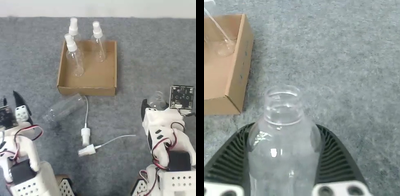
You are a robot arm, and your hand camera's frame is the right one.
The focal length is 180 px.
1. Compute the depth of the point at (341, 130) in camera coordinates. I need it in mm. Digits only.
249
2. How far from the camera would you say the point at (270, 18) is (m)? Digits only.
0.387
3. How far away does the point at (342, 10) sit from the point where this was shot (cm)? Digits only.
38.3
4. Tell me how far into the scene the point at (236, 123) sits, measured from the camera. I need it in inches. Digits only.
10.3
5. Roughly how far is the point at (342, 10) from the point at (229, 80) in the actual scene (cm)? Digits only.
28.1
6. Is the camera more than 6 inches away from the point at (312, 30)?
yes
